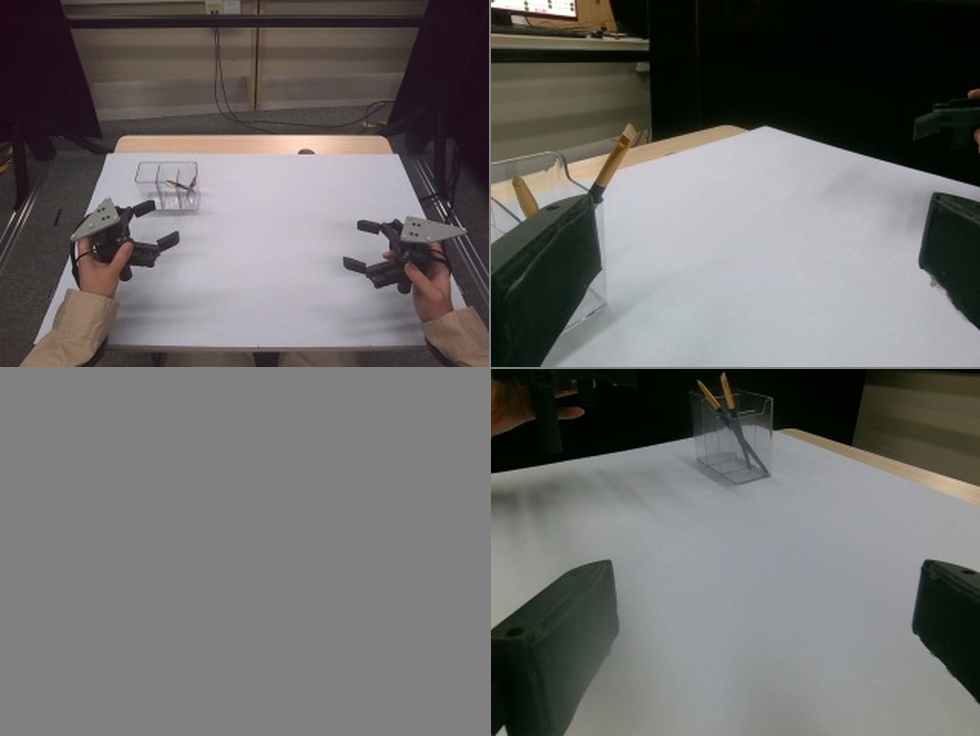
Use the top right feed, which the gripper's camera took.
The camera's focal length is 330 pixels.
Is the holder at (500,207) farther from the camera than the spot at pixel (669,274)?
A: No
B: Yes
A
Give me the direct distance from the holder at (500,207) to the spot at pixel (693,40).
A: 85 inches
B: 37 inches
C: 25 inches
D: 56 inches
D
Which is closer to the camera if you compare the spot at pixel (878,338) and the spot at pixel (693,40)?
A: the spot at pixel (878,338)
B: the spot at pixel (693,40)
A
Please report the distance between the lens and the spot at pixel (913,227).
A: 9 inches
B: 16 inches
B
